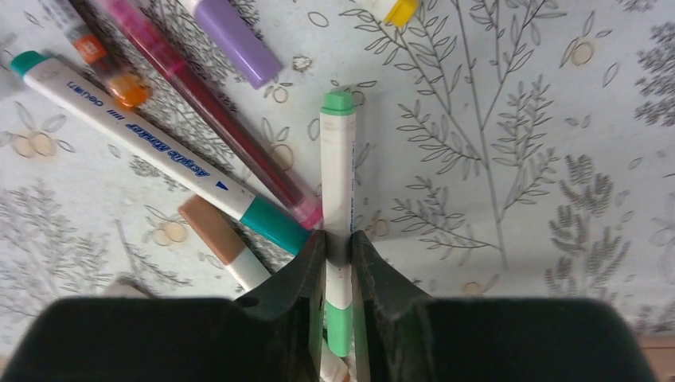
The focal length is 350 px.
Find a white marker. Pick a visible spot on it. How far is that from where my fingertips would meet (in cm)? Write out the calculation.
Where the fingertips would meet: at (338, 237), depth ≈ 14.9 cm
White marker: at (338, 111), depth ≈ 11.8 cm
Ahead = object depth − fingertip depth = 11.8 − 14.9 = -3.1 cm
Right of the fingertips ≈ 0.0 cm
Down from the fingertips ≈ -4.7 cm
Total distance = √(ahead² + right² + down²) = √((-3.1)² + 0.0² + (-4.7)²) = 5.6 cm
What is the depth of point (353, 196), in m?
0.137
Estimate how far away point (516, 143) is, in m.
0.136
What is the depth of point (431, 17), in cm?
11.9
